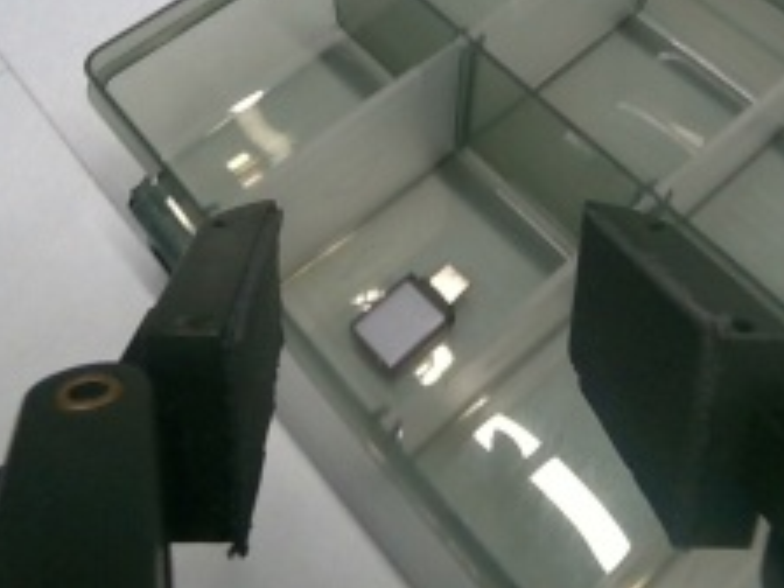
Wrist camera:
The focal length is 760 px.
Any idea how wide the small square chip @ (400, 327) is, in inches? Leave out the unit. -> 0.6
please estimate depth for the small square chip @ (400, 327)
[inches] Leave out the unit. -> 6.4
